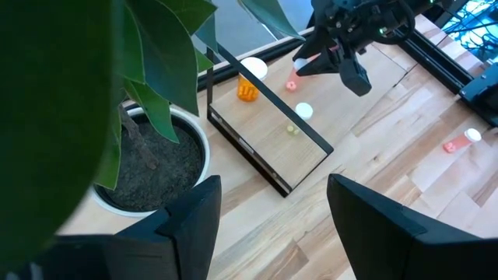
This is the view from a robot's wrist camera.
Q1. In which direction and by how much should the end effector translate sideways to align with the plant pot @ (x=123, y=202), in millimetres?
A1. 150 mm left

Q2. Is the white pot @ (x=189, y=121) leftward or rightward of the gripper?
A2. left

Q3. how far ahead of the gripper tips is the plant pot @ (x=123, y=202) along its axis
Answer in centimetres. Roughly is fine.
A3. 14 cm

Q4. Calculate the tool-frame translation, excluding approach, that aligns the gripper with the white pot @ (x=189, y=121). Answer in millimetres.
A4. 87 mm left, 26 mm down

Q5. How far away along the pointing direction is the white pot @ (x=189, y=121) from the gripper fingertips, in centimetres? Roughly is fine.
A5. 20 cm

